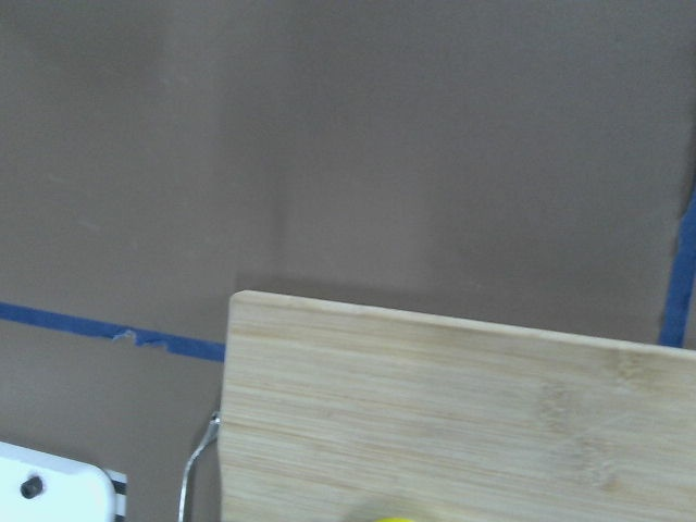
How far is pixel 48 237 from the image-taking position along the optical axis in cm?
29.2

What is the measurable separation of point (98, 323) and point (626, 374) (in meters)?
0.279

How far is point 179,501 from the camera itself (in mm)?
292

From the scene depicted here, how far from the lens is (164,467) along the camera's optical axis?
0.959ft

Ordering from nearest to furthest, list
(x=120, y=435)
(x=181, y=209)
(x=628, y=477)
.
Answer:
(x=628, y=477), (x=181, y=209), (x=120, y=435)

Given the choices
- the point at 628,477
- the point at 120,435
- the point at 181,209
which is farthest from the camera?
the point at 120,435

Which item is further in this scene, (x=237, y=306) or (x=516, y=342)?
(x=237, y=306)

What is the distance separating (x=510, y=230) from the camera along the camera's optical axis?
0.246m

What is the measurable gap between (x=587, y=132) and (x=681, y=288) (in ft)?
0.282

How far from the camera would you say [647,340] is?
0.240 meters

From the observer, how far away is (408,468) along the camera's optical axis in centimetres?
25.1

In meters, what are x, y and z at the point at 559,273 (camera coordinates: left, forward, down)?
(-0.103, 0.246, 0.007)

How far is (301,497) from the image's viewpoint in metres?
0.264

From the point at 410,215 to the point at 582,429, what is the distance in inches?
5.07

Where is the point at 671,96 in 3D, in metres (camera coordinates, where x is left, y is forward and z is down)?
(-0.142, 0.221, -0.072)

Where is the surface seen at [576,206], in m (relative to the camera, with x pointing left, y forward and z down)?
(-0.108, 0.238, -0.025)

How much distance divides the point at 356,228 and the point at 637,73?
0.146 metres

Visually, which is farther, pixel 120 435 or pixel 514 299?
pixel 120 435

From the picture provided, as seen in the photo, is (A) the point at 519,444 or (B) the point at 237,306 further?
(B) the point at 237,306

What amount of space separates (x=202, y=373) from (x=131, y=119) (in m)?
0.147

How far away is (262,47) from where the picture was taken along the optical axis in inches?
10.18

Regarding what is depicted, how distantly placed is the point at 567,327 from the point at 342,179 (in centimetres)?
13.2

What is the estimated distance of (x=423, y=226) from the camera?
9.97 inches
